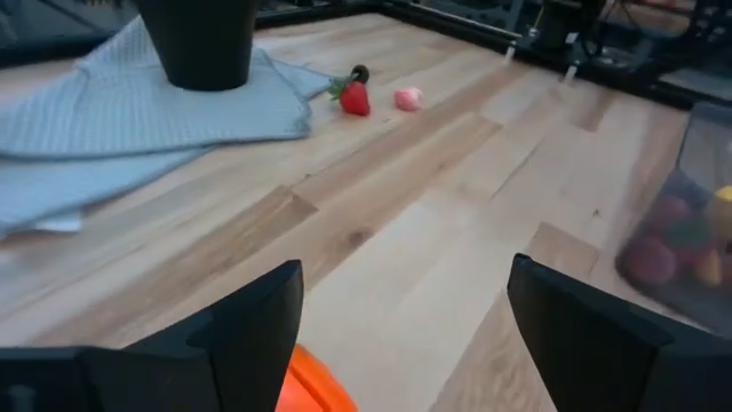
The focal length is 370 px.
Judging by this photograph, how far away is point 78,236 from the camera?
0.223 meters

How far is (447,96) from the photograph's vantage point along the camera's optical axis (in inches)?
18.85

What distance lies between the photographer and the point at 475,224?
0.936 ft

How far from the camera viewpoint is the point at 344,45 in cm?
59.3

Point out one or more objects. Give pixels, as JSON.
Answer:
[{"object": "carrot", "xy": [315, 383]}]

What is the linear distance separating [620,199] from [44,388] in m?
0.406

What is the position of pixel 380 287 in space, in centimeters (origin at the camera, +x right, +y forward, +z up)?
(0.6, 22.6, -4.8)

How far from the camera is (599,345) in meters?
0.069

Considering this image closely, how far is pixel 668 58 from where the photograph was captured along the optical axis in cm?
56.5

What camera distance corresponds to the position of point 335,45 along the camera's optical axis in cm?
58.7

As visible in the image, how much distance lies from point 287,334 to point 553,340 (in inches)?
2.45

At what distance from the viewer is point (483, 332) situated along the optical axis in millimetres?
211

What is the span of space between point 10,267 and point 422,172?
0.933ft

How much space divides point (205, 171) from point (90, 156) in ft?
0.269

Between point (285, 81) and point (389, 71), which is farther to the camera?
point (389, 71)

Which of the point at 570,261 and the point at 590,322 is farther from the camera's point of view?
the point at 570,261

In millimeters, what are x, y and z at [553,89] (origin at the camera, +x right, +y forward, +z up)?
(279, 561, 182)

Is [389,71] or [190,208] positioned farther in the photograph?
[389,71]
